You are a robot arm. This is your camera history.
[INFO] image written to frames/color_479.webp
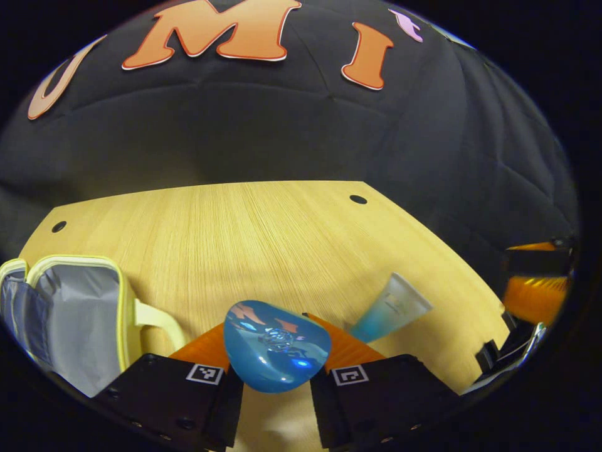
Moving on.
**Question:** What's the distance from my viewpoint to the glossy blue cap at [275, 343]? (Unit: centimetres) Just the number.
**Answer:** 7.5

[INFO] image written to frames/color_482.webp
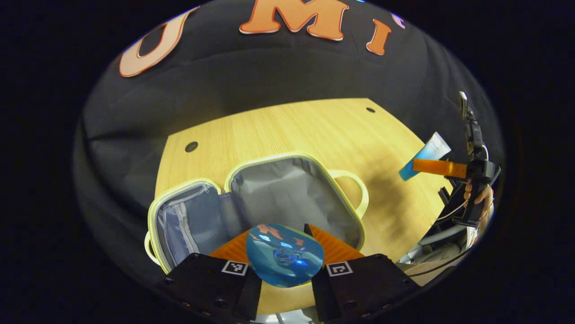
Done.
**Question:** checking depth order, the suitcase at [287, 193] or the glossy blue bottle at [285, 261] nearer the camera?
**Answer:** glossy blue bottle

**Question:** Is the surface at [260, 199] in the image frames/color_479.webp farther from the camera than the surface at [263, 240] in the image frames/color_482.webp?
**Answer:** yep

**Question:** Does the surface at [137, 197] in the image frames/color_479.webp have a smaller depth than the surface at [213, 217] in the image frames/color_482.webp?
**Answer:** nope

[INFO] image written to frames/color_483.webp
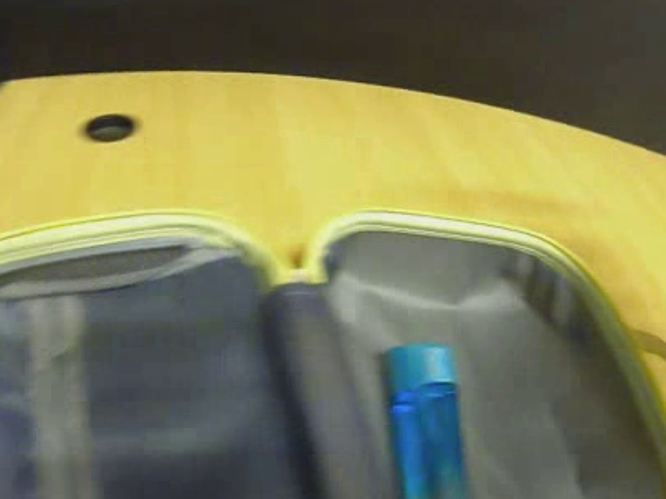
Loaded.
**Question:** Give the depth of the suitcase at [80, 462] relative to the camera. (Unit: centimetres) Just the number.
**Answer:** 23.0

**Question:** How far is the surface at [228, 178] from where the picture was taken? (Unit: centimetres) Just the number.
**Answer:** 47.7

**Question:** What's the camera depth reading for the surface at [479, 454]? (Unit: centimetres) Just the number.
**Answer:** 31.0

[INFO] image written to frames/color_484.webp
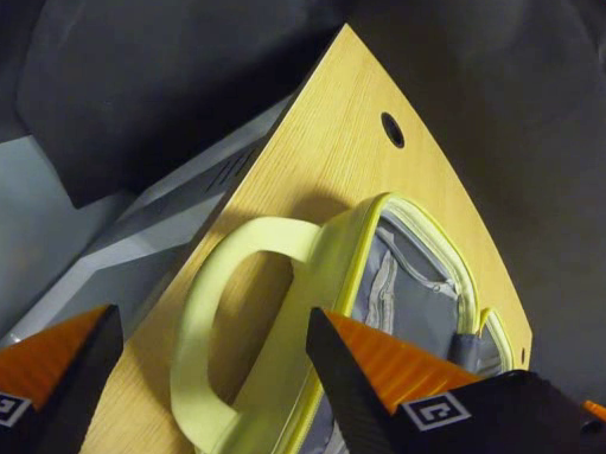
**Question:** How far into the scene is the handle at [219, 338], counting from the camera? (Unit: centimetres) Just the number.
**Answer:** 20.9

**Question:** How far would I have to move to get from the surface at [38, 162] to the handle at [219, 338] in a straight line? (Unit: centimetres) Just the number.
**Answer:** 93.1

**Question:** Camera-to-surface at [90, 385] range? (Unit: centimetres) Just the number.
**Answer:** 10.0

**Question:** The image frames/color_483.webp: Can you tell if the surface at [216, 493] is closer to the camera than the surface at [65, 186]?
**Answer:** yep

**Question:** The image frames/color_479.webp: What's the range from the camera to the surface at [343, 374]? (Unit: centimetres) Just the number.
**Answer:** 5.8

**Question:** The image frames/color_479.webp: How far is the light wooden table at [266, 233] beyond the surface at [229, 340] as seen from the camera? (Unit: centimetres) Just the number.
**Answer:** 29.4

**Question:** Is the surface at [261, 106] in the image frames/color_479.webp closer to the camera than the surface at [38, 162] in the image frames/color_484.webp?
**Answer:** yep

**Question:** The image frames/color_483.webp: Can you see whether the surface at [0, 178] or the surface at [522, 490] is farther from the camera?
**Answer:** surface at [0, 178]

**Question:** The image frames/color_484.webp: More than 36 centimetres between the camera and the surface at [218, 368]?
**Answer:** nope

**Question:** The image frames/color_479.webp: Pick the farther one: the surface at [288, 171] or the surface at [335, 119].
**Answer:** surface at [288, 171]

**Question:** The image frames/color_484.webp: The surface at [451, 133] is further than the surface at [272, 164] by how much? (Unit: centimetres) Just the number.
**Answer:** 35.1

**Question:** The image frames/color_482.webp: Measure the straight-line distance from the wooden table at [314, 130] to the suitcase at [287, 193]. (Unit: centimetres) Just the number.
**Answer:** 30.2

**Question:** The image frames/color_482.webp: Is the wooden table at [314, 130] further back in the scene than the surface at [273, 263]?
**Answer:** yep

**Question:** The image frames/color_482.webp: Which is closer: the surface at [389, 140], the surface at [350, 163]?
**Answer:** surface at [350, 163]

